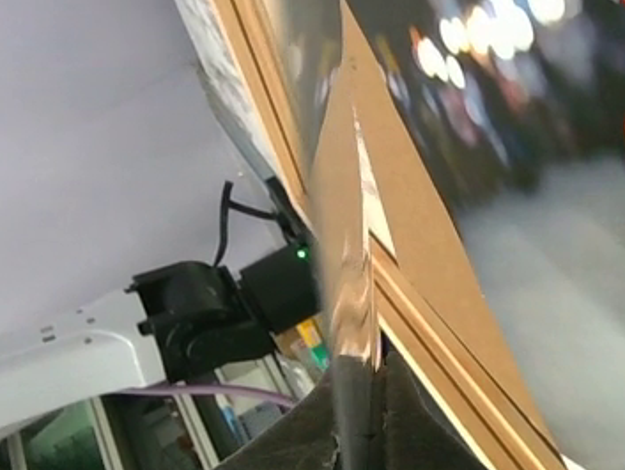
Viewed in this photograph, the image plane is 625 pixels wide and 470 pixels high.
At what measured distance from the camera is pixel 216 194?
2.843 ft

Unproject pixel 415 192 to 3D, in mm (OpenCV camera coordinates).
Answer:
(37, -15, 247)

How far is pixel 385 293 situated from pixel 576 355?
0.168m

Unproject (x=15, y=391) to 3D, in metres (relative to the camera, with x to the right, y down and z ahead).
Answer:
(-0.202, 0.107, 0.500)

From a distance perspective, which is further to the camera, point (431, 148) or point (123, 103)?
point (123, 103)

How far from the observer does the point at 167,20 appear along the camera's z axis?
0.715m

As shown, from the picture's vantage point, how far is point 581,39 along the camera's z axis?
117mm

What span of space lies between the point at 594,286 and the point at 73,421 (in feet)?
8.893

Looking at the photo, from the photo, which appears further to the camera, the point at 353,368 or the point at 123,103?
the point at 123,103

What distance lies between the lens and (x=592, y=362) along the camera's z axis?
0.174 metres

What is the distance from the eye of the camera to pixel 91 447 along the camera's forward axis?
2565 millimetres

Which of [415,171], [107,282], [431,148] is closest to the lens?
[431,148]

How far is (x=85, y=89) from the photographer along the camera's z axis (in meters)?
0.725

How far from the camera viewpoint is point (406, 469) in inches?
3.14

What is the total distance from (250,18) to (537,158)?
0.224 metres

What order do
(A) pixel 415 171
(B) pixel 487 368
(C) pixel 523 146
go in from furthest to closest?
1. (B) pixel 487 368
2. (A) pixel 415 171
3. (C) pixel 523 146

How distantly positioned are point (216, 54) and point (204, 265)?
0.546 feet

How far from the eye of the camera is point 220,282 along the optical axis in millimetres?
561

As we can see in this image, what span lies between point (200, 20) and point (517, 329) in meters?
0.427

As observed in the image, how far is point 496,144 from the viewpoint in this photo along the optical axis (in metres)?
0.167

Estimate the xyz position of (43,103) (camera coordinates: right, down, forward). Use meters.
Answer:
(-0.257, -0.126, 0.716)

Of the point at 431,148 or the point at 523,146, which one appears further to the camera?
the point at 431,148
